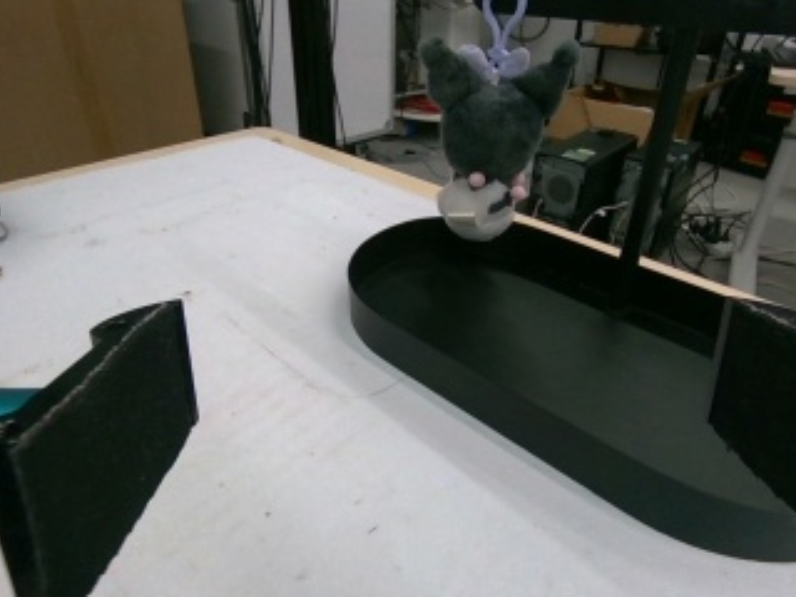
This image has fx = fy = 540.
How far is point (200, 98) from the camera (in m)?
2.413
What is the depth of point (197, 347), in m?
0.321
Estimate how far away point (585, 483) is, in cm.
23.5
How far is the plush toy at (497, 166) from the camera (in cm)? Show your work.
Actual span ≈ 10.0 cm
Opposite edges: (496, 235), (499, 73)
Span in the image = √((499 - 496)² + (235 - 73)²) = 162 px
Depth = focal length × actual span / span in the image = 540 × 10.0 / 162 = 33.3 cm
